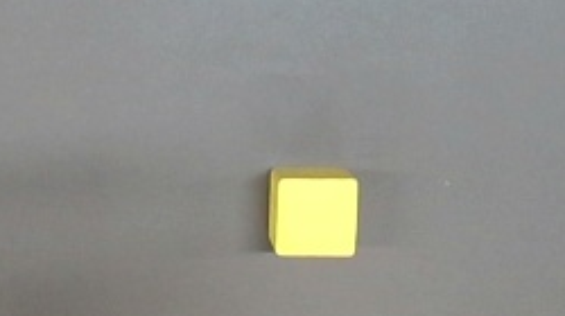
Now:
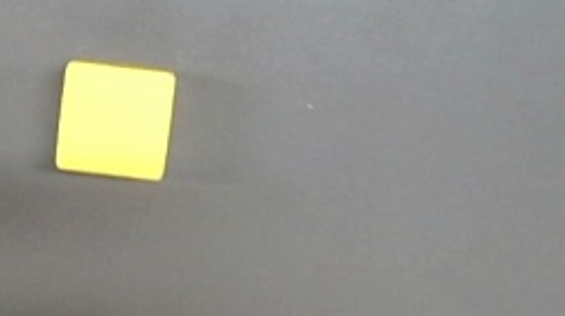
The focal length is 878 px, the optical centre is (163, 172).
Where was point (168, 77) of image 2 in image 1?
[353, 181]
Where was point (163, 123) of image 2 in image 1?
[352, 214]
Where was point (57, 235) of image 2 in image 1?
[266, 297]
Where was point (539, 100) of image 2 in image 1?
out of view
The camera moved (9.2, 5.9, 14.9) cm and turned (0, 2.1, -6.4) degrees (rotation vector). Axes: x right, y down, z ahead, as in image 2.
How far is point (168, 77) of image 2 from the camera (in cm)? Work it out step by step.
In image 1: (353, 181)
Lens distortion: small
Corrected for the turn = (353, 181) rotated by (0, -2.1, 6.4) degrees = (317, 200)
Shift in x = 317 − 168 = 149 px
Pixels from centre = 317 − 163 = 154 px
Depth = (focal length × move right − pixels from centre × move ahead) / shift = (878 × 9.2 − 154 × 14.9) / 149 = (8077.6 − 2294.6) / 149 = 5783 / 149 = 38.8 cm
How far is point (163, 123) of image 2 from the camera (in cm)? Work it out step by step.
In image 1: (352, 214)
Lens distortion: small
Corrected for the turn = (352, 214) rotated by (0, -2.1, 6.4) degrees = (313, 233)
Shift in x = 313 − 163 = 150 px
Pixels from centre = 313 − 163 = 150 px
Depth = (focal length × move right − pixels from centre × move ahead) / shift = (878 × 9.2 − 150 × 14.9) / 150 = (8077.6 − 2235) / 150 = 5842.6 / 150 = 39.0 cm
